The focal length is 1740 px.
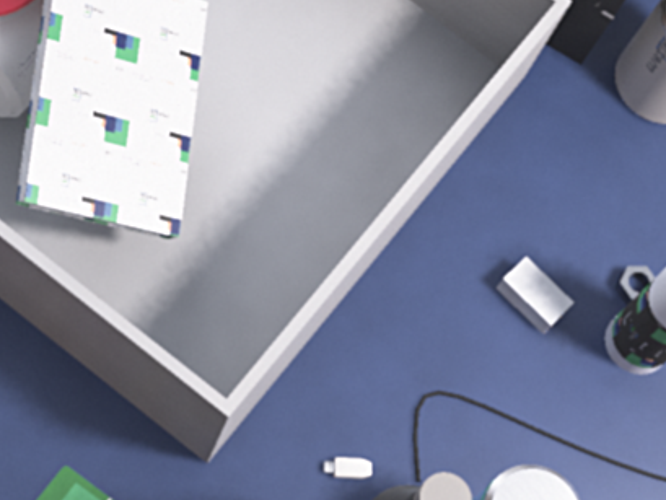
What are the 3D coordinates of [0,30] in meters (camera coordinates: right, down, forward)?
(-0.229, -0.152, 1.193)

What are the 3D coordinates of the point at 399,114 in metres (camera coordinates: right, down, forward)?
(0.051, -0.103, 1.323)

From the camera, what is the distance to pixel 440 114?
132.9 centimetres

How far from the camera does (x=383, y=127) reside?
131.7cm

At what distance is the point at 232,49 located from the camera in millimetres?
1317

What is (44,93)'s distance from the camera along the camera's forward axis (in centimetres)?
115.1

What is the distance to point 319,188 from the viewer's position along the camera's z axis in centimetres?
128.9

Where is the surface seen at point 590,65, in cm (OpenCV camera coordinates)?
(20.1, -14.4, 137.2)

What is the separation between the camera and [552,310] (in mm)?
1268

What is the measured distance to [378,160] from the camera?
1306mm

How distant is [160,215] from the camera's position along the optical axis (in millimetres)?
1191

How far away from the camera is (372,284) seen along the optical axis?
1.272 m
